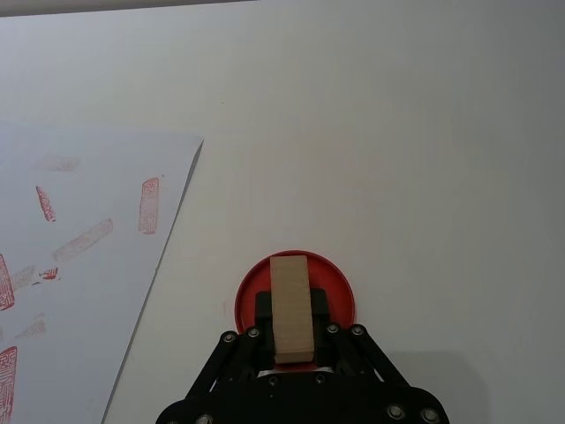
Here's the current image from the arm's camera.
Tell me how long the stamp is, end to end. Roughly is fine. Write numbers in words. Five centimetres.
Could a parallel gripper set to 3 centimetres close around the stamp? Yes.
